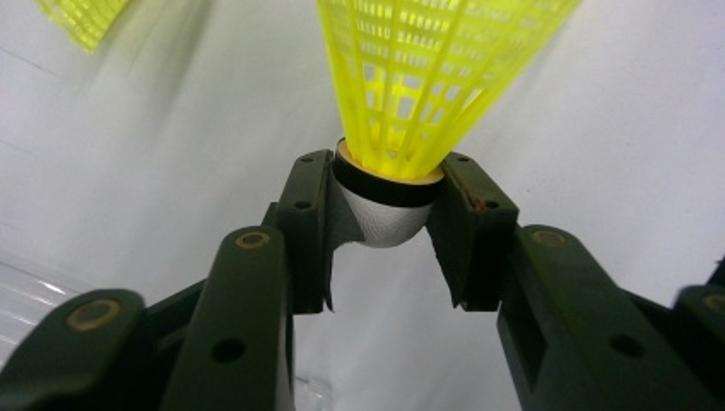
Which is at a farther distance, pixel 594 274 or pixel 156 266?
pixel 156 266

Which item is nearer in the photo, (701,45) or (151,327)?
(151,327)

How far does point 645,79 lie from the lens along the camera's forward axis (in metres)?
0.151

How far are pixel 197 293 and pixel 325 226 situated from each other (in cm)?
3.4

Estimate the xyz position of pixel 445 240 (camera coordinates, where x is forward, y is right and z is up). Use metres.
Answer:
(0.096, 0.021, -0.009)

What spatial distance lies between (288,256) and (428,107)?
0.144 feet

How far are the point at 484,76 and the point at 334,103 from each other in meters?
0.077

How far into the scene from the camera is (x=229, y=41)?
0.134 m

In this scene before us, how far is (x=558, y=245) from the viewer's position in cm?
7.6

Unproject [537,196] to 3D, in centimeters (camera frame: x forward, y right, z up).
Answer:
(15.5, 7.3, 0.4)

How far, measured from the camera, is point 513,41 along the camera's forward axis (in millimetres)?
70

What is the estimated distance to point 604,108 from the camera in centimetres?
15.1

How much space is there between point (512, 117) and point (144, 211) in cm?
14.9

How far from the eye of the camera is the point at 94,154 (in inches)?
5.39

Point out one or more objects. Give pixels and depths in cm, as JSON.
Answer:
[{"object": "held shuttlecock", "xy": [402, 103], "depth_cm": 8.3}]

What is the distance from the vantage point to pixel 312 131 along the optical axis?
0.143m

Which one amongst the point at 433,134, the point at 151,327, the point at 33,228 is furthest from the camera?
the point at 33,228

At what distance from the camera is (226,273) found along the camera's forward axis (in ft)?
0.219
